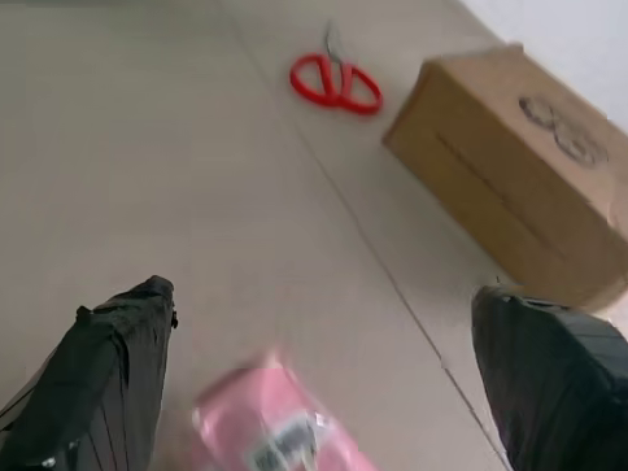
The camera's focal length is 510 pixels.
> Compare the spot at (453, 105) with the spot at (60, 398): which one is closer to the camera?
The spot at (60, 398).
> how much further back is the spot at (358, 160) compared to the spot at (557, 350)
35.0 cm.
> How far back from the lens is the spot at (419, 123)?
41.7 cm.
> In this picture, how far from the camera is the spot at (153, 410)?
8.2 cm.
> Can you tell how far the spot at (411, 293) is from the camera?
34.4 cm.
